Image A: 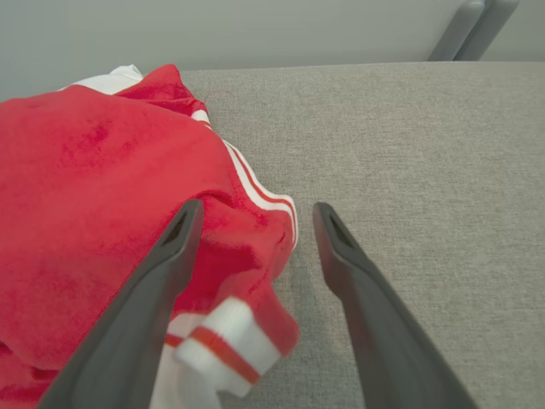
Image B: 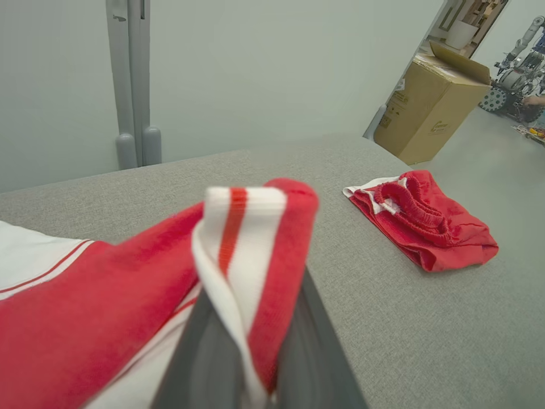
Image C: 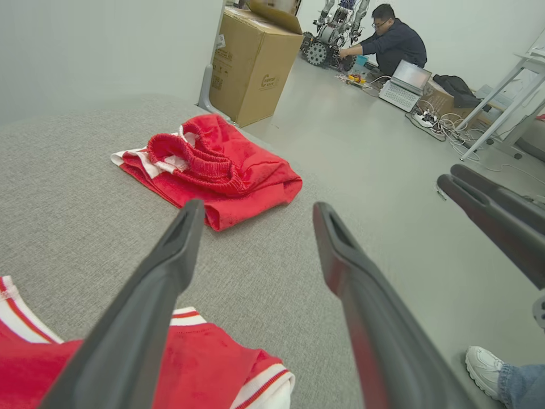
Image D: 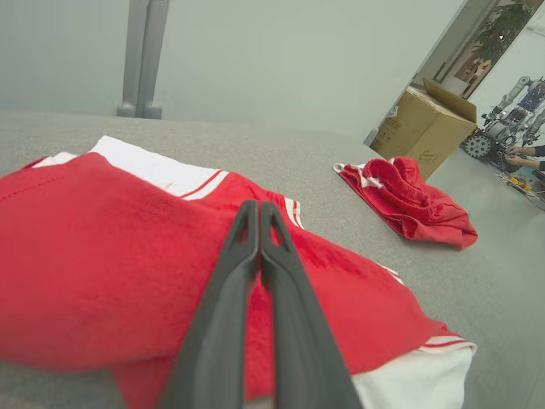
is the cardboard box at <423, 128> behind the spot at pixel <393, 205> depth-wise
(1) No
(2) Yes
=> (2)
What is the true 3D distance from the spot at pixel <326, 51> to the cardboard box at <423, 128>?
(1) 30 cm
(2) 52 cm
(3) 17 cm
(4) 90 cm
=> (2)
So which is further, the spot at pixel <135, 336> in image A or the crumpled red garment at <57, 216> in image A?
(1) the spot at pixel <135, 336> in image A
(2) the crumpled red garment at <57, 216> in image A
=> (2)
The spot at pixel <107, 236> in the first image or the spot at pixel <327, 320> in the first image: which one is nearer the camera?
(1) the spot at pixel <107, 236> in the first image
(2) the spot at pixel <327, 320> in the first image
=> (1)
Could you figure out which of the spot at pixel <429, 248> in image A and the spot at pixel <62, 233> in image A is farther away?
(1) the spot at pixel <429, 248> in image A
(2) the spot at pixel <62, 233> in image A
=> (1)
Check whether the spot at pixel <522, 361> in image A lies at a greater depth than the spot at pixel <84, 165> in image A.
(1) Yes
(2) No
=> (1)
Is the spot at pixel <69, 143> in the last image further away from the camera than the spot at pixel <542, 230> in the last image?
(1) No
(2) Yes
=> (1)
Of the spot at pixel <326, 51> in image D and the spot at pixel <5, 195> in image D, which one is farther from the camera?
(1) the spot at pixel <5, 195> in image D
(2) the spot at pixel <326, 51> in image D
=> (2)
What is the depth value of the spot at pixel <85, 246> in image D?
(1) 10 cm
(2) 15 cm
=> (2)
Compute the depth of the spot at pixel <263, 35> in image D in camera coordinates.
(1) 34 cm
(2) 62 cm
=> (2)
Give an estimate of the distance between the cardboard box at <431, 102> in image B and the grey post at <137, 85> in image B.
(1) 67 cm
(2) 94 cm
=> (2)
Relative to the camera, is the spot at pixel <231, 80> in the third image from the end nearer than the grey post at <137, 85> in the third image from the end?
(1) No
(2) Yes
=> (1)
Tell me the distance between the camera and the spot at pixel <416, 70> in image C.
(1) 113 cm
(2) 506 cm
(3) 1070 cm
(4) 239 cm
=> (4)
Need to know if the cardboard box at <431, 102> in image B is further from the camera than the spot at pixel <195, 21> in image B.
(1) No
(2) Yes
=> (2)
